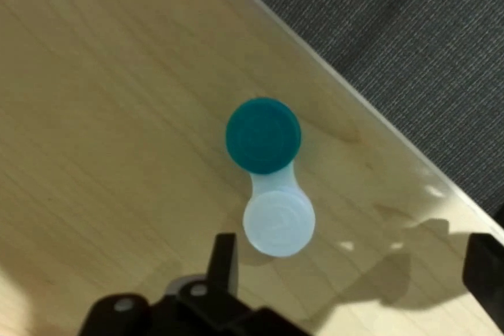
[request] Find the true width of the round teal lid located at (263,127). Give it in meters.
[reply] 0.029 meters
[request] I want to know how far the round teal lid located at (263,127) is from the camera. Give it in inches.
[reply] 6.4 inches
